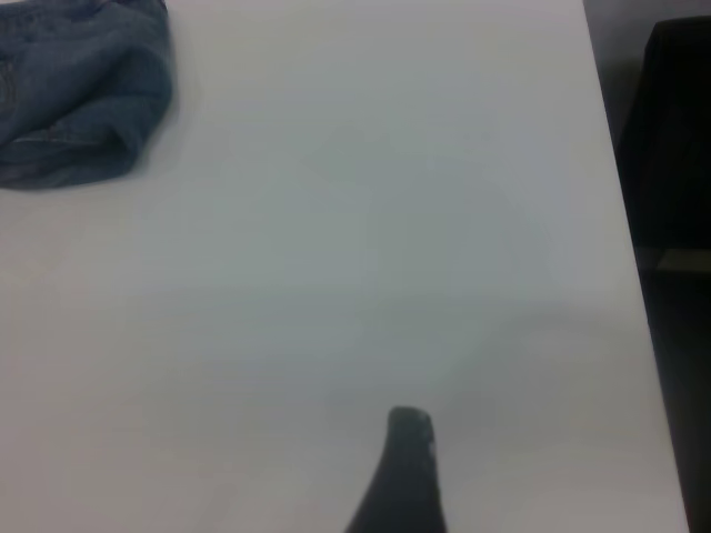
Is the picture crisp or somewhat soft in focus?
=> Somewhat soft
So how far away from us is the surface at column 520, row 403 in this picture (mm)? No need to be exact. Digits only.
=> 423
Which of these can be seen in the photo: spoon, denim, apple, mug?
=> Denim
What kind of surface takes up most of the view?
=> A smooth, pale tabletop
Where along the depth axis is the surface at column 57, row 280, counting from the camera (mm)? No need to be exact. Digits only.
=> 475
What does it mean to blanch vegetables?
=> Boil briefly, then cool quickly
